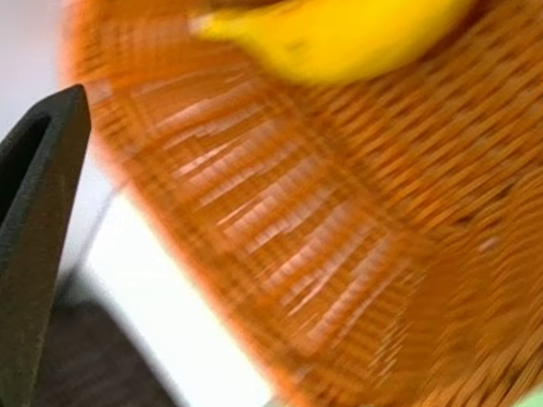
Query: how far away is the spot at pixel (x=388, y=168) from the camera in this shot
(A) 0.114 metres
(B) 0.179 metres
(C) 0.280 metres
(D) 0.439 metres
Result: (C)
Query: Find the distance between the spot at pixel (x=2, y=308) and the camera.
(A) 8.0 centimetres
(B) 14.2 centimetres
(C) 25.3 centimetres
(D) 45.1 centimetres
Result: (A)
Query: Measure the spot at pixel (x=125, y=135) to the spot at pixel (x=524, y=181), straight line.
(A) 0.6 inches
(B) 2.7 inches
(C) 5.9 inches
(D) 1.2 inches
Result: (C)
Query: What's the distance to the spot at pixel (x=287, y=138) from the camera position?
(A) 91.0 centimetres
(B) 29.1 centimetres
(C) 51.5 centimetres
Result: (B)
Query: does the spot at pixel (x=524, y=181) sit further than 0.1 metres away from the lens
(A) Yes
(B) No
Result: (A)
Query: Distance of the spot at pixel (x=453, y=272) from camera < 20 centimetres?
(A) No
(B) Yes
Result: (A)
